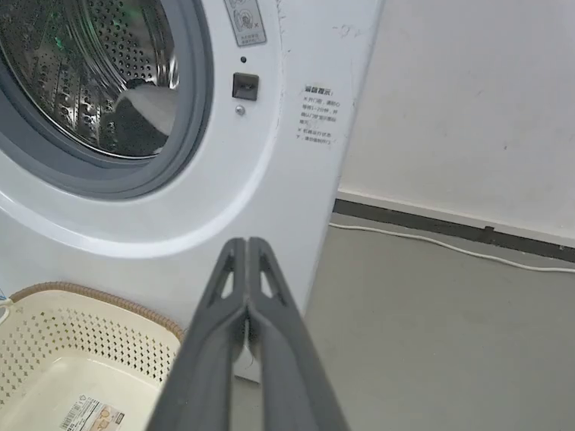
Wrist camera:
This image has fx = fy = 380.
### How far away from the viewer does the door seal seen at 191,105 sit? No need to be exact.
The camera is 37 cm from the door seal seen at 191,105.

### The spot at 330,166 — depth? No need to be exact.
About 36 cm from the camera.

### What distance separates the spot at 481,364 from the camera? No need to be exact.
About 70 cm from the camera.

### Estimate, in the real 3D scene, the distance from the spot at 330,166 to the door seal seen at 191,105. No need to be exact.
Around 15 cm, point to point.

